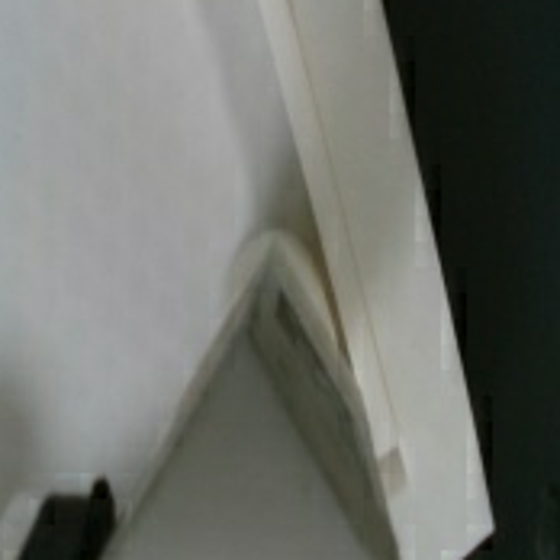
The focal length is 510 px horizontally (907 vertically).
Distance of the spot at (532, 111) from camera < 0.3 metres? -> Yep.
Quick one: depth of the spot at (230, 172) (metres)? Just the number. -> 0.154
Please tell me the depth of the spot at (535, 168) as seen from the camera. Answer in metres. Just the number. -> 0.160
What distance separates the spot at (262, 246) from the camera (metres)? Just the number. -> 0.154
